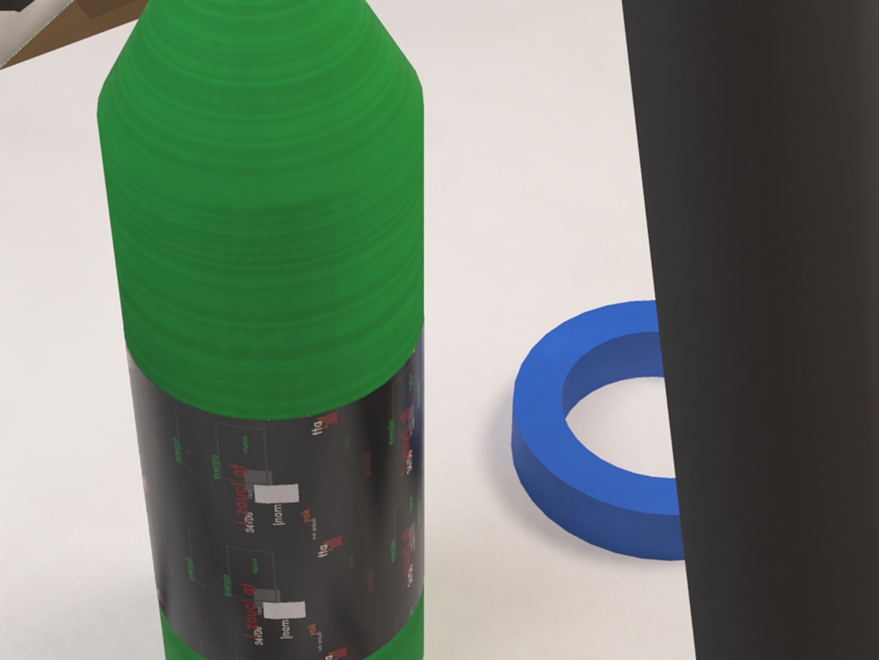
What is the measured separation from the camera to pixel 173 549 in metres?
0.674

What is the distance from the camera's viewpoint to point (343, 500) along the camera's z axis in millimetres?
645

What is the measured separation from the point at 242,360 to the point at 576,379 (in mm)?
252

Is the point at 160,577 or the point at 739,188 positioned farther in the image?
the point at 160,577

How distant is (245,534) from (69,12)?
1.976m

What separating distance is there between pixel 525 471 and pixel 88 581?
16.1 cm

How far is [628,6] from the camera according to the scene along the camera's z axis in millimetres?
351

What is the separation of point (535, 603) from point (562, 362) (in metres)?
0.100

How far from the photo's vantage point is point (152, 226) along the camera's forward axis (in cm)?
58.0

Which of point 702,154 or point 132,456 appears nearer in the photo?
point 702,154

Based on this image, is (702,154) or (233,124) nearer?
(702,154)

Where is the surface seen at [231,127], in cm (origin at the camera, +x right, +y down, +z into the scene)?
(-5.3, -5.1, 55.8)

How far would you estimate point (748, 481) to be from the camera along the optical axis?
15.59 inches

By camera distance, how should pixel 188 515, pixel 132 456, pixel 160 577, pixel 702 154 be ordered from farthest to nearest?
pixel 132 456, pixel 160 577, pixel 188 515, pixel 702 154

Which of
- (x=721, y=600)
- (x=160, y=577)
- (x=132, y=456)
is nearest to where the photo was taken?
(x=721, y=600)

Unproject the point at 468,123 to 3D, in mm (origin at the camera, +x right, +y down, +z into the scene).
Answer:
(13, -90, 968)

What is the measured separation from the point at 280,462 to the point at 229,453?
0.048 ft

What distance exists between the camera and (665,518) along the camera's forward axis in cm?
76.8

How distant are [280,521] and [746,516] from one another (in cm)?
26.3

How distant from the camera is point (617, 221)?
36.20 inches

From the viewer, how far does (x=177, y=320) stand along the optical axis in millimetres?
598

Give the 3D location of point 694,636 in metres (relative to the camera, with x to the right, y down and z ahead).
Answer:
(0.051, 0.062, 0.444)

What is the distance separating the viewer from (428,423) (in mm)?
832
